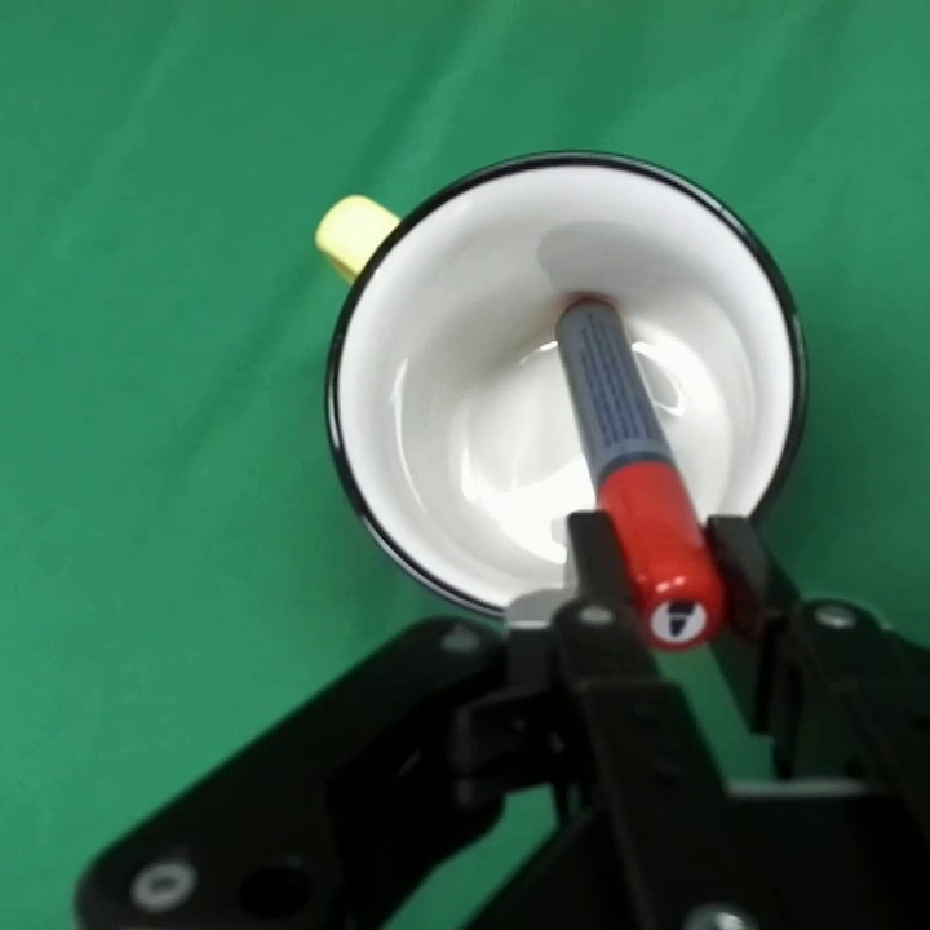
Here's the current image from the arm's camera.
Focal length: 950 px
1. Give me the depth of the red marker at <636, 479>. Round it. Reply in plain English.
From the lens, the red marker at <636, 479> is about 17cm away.
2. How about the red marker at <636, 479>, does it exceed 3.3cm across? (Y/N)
N
